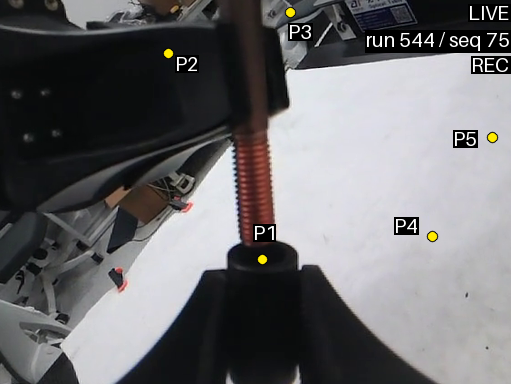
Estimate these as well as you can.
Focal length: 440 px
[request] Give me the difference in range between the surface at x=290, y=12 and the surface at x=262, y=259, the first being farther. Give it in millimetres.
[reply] 1153
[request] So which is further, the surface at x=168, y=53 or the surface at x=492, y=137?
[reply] surface at x=492, y=137
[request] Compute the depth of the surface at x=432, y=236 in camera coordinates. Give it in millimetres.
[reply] 397
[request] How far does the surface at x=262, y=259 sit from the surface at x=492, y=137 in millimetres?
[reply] 396
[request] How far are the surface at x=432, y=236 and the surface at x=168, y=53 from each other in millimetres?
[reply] 347
